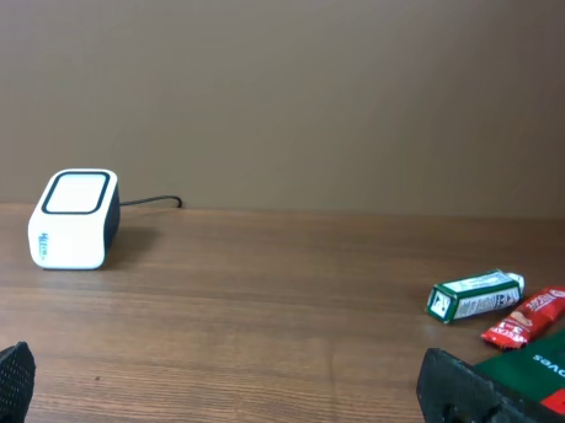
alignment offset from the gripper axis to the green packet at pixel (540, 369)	right 25.6 centimetres, down 17.5 centimetres
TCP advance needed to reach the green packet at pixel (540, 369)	17.4 centimetres
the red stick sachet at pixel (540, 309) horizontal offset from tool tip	right 30.8 centimetres
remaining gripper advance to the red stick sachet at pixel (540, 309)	24.9 centimetres
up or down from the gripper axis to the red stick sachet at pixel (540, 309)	down
